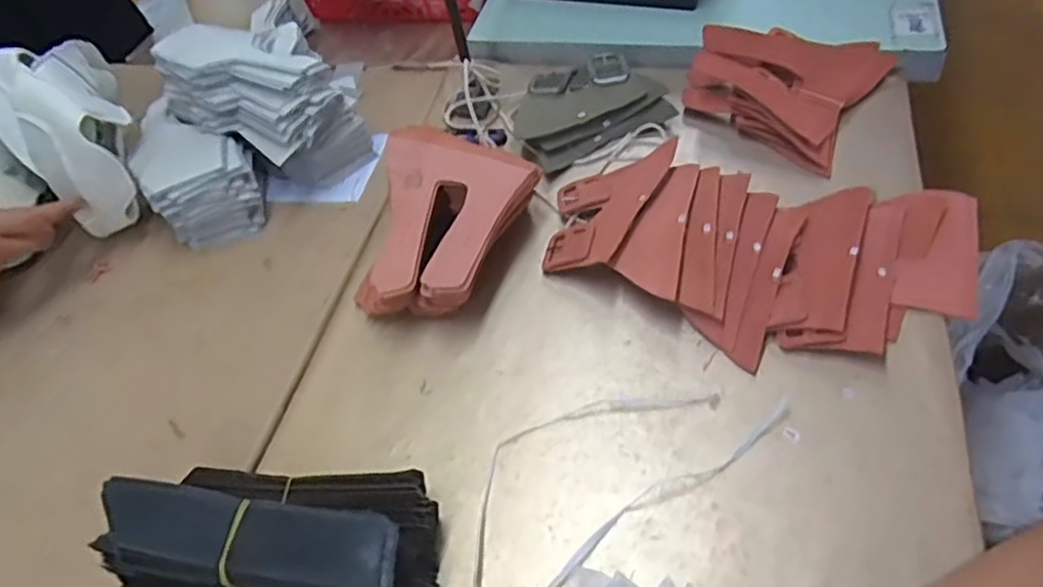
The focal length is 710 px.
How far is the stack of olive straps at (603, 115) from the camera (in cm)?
76.3
